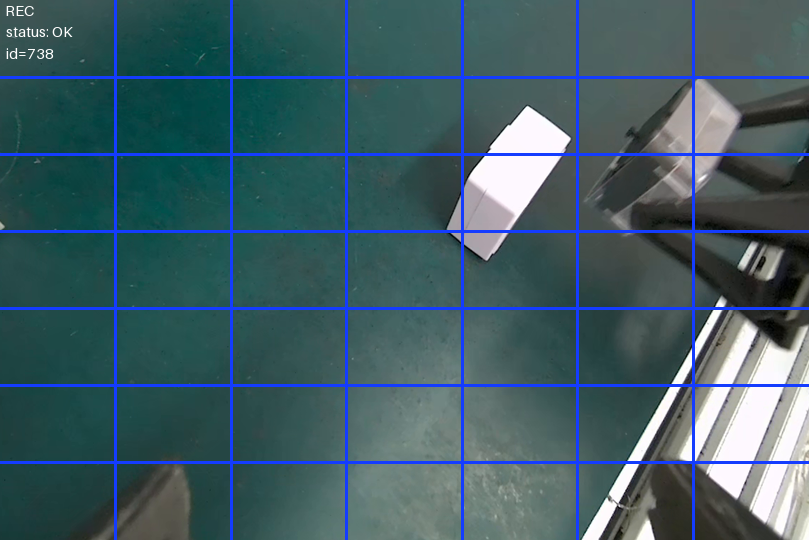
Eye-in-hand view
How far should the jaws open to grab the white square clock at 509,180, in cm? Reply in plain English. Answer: About 3.1 centimetres.
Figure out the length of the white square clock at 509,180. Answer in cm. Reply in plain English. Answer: Approximately 7.9 centimetres.
